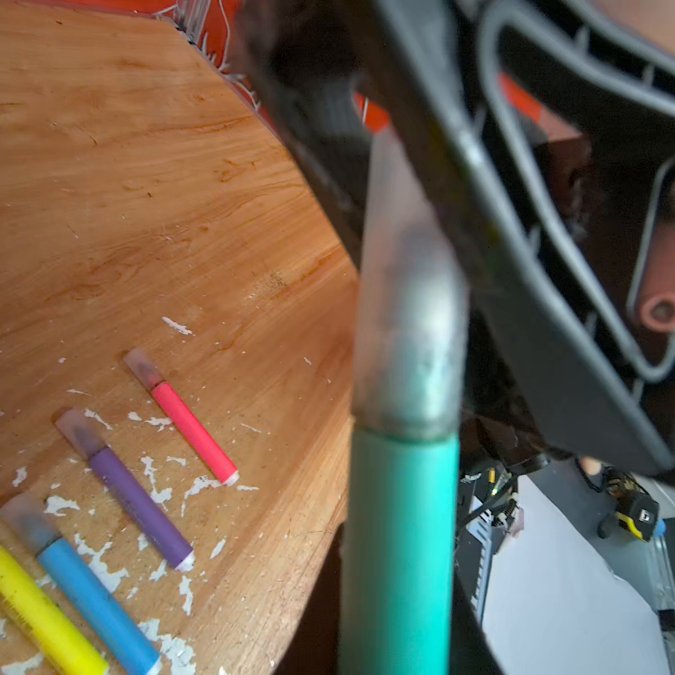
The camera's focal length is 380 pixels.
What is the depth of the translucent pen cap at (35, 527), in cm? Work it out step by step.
Real size ≈ 3.5 cm
Edges: (11, 498), (49, 544)
Size in the image = √((49 − 11)² + (544 − 498)²) = 60 px
Depth = focal length × real size ÷ size in the image = 380 × 3.5 ÷ 60 = 22.2 cm
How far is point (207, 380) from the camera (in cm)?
35.5
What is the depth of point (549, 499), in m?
0.594
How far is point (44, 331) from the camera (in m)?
0.295
